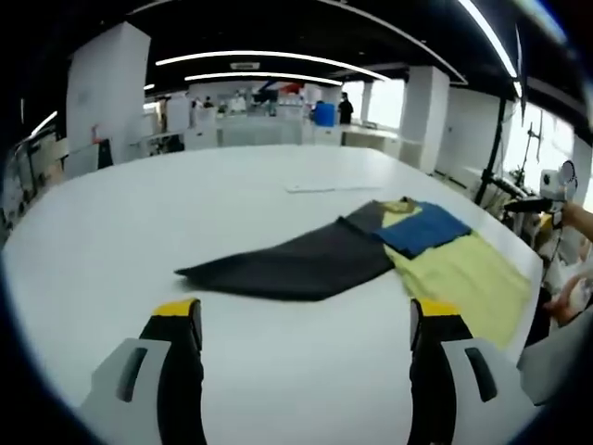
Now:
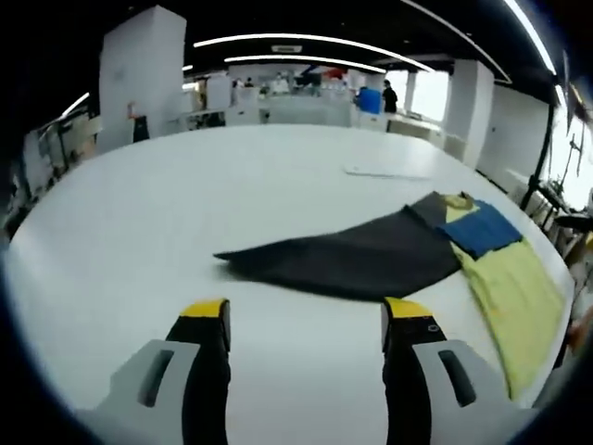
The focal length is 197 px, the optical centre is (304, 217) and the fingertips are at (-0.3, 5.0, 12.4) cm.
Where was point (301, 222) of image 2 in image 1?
[248, 238]
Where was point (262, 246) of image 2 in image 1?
[214, 261]
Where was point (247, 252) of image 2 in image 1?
[202, 267]
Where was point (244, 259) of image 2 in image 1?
[200, 273]
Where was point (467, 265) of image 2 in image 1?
[400, 264]
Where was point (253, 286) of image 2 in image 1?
[209, 295]
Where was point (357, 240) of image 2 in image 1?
[296, 251]
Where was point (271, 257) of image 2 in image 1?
[224, 270]
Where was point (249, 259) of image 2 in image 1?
[205, 272]
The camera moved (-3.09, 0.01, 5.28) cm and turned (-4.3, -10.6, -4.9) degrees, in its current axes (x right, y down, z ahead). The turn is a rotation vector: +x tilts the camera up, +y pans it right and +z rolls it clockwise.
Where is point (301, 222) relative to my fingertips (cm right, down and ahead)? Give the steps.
In image 1: (248, 238)
Lens distortion: too large to triangulate
Depth ~ 26.9 cm
Right of the camera = (x - centre x) * depth / focal length = (301 - 304) * 26.9 / 197 = -0.4 cm
Down from the camera = (y - centre y) * depth / focal length = (222 - 217) * 26.9 / 197 = 0.7 cm
From the fingertips = (right, down, depth) - fingertips = (-0.4, 0.7, 26.9) - (-0.3, 5.0, 12.4) = (-0.1, -4.3, 14.5) cm
If I closed now, would that point be between the fingertips? no
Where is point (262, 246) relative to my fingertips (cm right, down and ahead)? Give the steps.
In image 1: (214, 261)
Lens distortion: small
Corrected for the turn = (214, 261) rotated by (4.3, 10.6, 4.9) degrees = (253, 238)
Parallax in x = 253 - 262 = -9 px, too small to triangulate
Depth ~ 20.3 cm
Right of the camera = (x - centre x) * depth / focal length = (262 - 304) * 20.3 / 197 = -4.3 cm
Down from the camera = (y - centre y) * depth / focal length = (246 - 217) * 20.3 / 197 = 3.0 cm
From the fingertips = (right, down, depth) - fingertips = (-4.3, 3.0, 20.3) - (-0.3, 5.0, 12.4) = (-4.0, -2.0, 7.9) cm
If I closed now, would that point be between the fingertips? no
